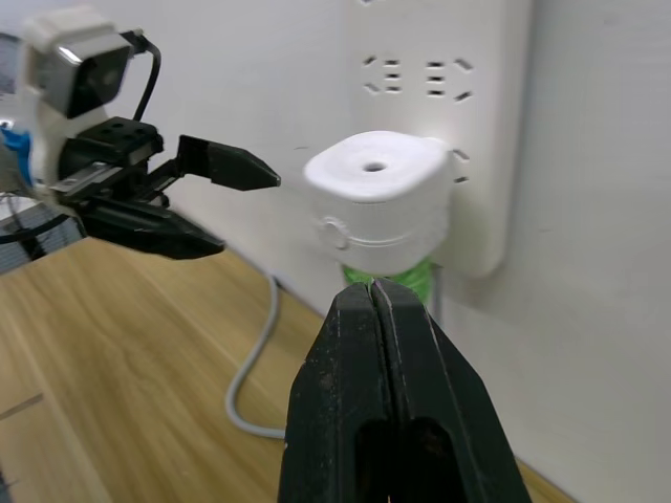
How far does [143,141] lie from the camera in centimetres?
24.3

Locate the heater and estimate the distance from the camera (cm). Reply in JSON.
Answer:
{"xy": [377, 200], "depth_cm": 16.3}

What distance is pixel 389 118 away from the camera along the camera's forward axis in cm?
21.6

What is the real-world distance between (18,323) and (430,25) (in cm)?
58.8

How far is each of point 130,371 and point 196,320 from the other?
87 mm

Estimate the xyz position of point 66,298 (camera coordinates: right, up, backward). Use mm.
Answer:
(-361, -66, -537)

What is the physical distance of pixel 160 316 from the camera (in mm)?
491

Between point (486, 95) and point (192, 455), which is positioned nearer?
point (486, 95)

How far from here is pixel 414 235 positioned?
181 mm

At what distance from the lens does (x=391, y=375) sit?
2.56 inches

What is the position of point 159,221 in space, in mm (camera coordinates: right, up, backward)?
(-91, 14, -210)

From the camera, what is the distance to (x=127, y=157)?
0.229m

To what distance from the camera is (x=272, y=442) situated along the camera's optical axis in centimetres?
35.7

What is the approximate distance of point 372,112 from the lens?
22.1 centimetres

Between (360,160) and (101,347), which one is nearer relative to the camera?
(360,160)

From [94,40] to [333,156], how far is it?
13.4 cm

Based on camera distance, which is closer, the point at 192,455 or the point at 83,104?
the point at 83,104

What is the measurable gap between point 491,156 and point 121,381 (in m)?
0.415
